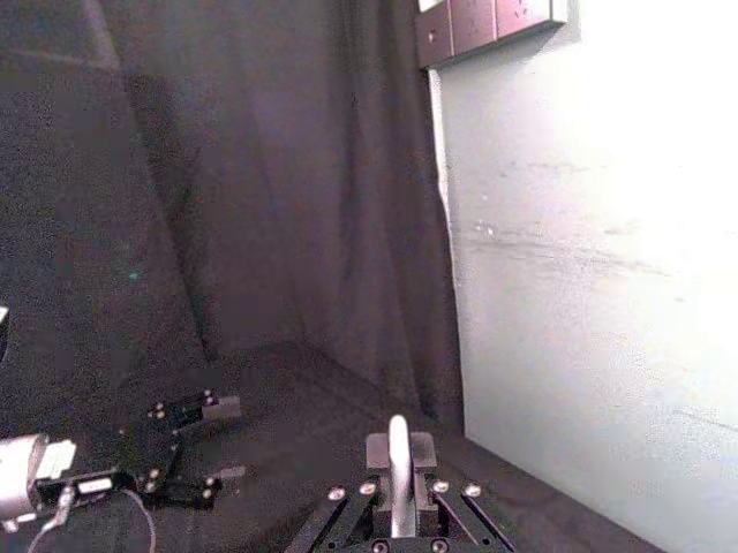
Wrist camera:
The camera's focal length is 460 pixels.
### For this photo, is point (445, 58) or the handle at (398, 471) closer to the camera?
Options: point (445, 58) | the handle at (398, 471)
the handle at (398, 471)

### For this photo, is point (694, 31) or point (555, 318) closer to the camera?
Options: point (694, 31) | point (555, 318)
point (694, 31)

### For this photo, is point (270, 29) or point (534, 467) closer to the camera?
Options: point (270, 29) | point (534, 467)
point (270, 29)

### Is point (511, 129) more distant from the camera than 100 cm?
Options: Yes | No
No

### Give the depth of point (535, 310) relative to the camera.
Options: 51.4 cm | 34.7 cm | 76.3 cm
76.3 cm

